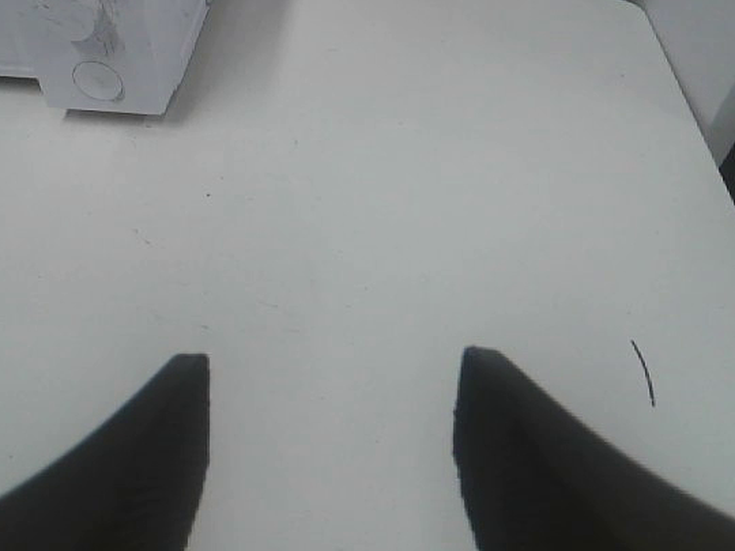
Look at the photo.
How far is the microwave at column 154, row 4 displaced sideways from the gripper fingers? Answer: left by 4.5 inches
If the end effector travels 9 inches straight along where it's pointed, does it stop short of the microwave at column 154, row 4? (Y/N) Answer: Y
